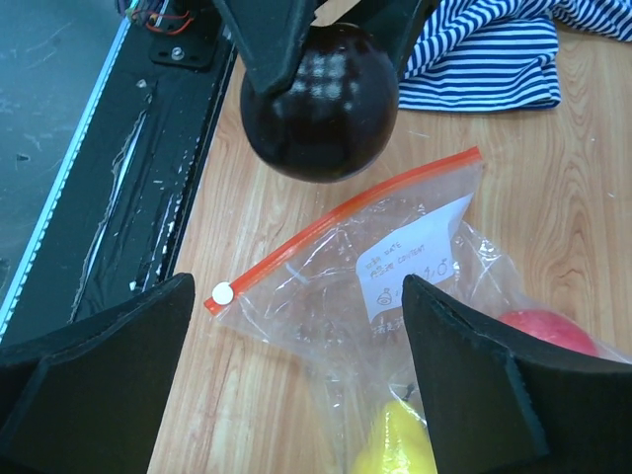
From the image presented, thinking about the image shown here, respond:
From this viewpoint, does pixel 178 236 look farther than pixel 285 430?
Yes

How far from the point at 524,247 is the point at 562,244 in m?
0.038

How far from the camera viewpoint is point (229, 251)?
35.9cm

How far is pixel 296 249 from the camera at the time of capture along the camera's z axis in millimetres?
289

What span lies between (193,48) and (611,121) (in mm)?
465

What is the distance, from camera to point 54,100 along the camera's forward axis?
1.335ft

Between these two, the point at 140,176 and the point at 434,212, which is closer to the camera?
the point at 434,212

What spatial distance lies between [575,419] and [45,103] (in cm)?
50.5

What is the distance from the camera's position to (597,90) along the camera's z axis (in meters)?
0.424

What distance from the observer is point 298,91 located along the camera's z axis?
129mm

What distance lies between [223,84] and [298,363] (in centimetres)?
30.3

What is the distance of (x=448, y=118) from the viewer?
0.410m

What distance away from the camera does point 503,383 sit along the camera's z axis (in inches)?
2.85

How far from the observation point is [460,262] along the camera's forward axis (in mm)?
357

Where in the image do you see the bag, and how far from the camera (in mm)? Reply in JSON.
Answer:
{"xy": [395, 267], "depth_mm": 266}

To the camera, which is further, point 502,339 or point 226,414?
point 226,414

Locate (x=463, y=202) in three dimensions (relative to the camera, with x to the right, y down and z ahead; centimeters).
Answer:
(11.8, -2.5, 30.1)

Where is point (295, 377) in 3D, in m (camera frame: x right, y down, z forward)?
(-0.015, 0.121, 0.325)
